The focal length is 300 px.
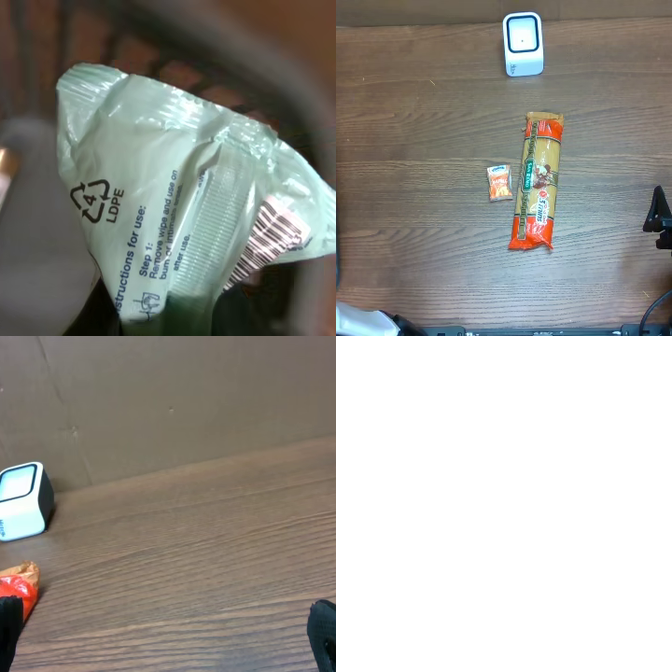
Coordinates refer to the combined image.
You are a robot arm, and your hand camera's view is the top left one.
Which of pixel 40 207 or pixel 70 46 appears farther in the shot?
pixel 70 46

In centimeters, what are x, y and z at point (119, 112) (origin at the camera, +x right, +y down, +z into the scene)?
(-1.2, -1.3, 7.3)

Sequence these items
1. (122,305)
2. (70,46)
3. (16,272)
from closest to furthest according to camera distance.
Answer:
(122,305) < (16,272) < (70,46)

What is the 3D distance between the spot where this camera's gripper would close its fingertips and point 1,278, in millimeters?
299

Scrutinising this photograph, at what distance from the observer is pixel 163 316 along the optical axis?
0.217ft

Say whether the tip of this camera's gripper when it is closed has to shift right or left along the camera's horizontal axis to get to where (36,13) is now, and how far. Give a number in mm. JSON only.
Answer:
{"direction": "left", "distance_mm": 154}

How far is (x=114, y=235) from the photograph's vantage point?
6.8 centimetres

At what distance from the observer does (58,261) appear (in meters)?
0.342

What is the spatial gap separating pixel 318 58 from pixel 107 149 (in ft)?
1.943

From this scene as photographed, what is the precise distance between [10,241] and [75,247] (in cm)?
7.2

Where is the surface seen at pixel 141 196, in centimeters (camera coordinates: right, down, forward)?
(-0.6, 0.6, 6.8)

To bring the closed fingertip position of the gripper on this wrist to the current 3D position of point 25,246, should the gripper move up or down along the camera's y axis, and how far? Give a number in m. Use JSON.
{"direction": "down", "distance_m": 0.053}

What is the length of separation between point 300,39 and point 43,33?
43.3 cm

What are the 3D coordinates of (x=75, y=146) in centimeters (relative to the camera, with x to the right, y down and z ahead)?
(-2.3, -0.5, 7.4)

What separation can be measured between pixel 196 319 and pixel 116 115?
4.8 cm

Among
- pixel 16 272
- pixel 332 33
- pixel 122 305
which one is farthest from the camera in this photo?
pixel 332 33

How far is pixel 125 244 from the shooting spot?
0.220 ft

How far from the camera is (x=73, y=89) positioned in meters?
0.075

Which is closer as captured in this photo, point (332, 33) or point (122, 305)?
point (122, 305)

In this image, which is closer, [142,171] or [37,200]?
[142,171]

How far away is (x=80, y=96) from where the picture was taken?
2.95 inches

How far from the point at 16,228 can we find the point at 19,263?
38 millimetres

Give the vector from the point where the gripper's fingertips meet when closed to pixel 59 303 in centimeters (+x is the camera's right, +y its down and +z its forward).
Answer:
(-12.0, 12.0, 24.2)

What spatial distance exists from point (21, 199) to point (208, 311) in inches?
12.66

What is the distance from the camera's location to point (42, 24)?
1.166 feet

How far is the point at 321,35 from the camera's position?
20.28 inches

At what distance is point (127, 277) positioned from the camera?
66 mm
